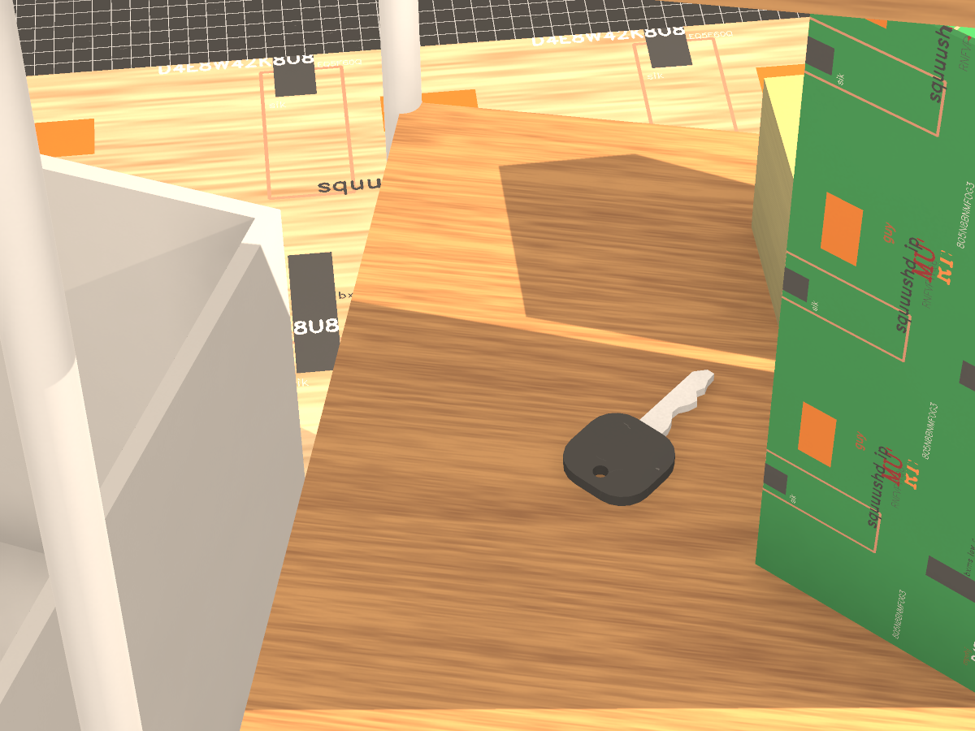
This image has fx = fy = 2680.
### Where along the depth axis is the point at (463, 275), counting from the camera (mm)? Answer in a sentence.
That's 728mm.

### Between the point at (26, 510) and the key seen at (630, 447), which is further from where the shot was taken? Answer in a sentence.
The point at (26, 510) is further away.

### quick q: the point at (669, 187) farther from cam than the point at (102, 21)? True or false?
false

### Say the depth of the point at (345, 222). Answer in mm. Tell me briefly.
Estimated at 1201mm.

